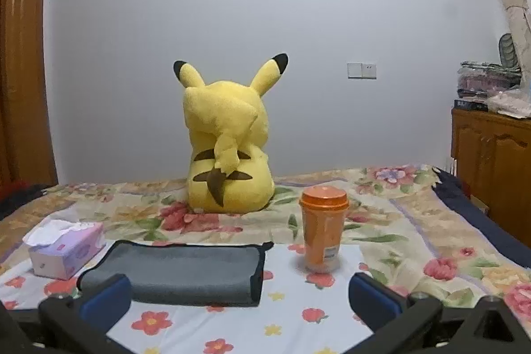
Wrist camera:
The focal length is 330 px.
If x runs from the photo's left edge rightward, is the yellow plush toy's x minus the orange-lidded jar's x negative?
Answer: yes
Treating the picture as a map oriented with north at the top, which is further south: the orange-lidded jar or the yellow plush toy?
Answer: the orange-lidded jar
If someone denied that the yellow plush toy is nearer the camera than the orange-lidded jar, would they be right or wrong?
Answer: right
Would a block dropped immediately to the image-right of the yellow plush toy crowd the space between the yellow plush toy and the orange-lidded jar?
Answer: yes
